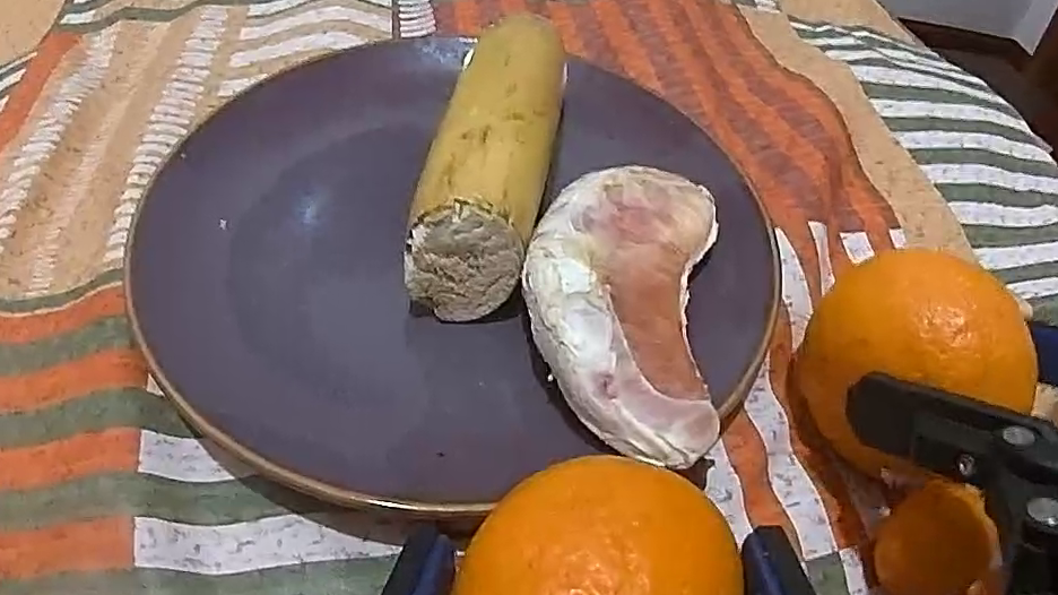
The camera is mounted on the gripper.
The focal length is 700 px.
Should the camera swing left or right to bring the purple plate @ column 237, row 316 toward the centre of the view?
Answer:
Left
In top-left-origin pixel coordinates, is the y of the cut banana minus the y of the peeled pomelo segment positive or negative?
Answer:
Negative
